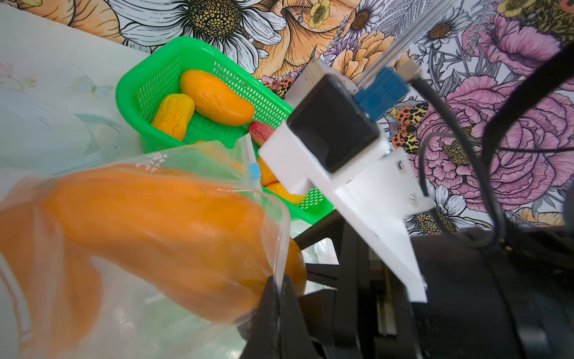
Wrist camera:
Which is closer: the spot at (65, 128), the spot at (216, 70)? Closer: the spot at (65, 128)
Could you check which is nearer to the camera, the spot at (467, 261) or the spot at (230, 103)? The spot at (467, 261) is nearer the lens.
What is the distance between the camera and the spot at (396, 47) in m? Roughly 0.684 m.
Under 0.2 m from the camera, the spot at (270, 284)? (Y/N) Y.
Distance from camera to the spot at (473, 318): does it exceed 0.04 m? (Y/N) Y.
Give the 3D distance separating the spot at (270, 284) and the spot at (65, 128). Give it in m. Close to 0.356 m.
